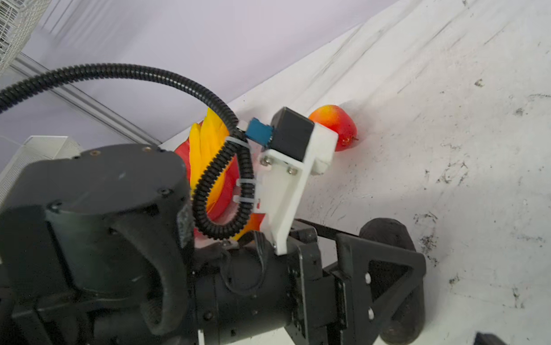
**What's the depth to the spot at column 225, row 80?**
The depth is 718 mm.

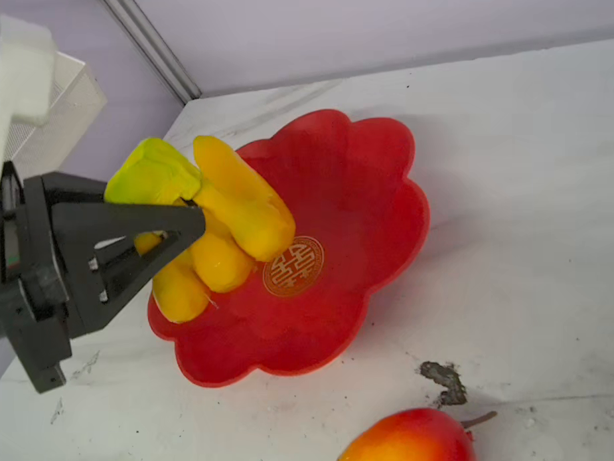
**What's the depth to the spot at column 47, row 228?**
The depth is 170 mm.

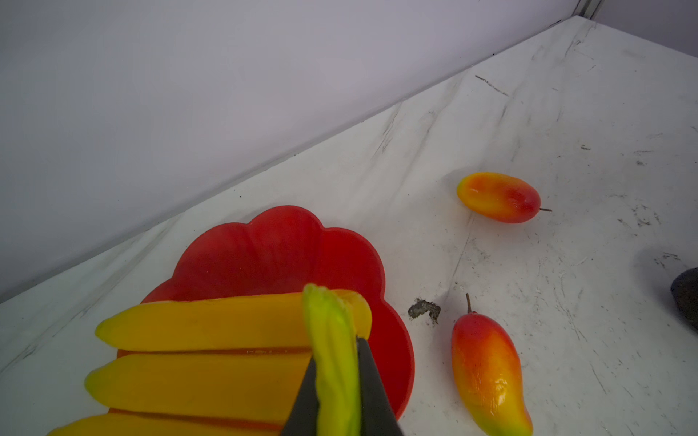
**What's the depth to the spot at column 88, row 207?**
The depth is 325 mm.

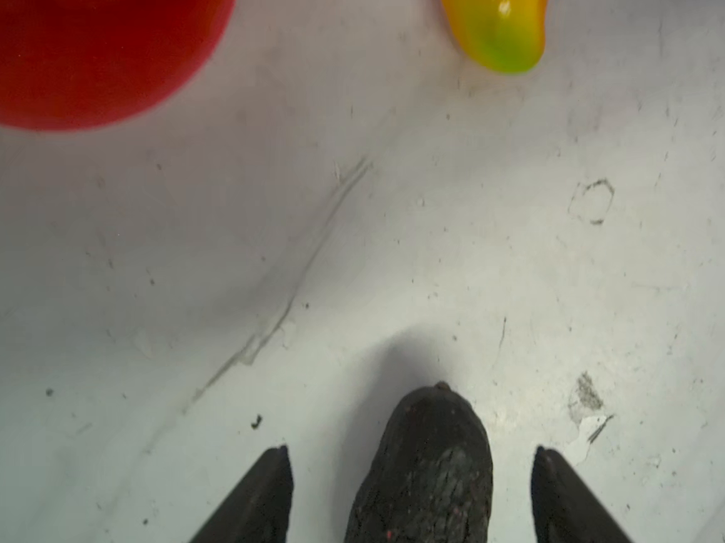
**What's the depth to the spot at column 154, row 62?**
The depth is 133 mm.

